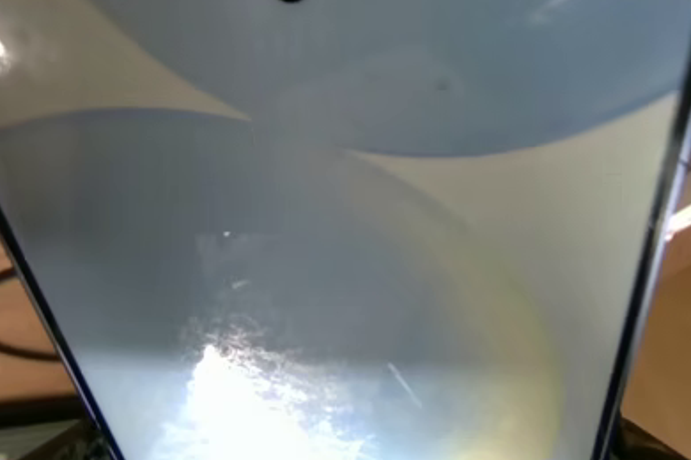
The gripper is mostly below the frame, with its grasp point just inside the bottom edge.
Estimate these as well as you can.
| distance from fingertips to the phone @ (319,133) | 2.2 inches |
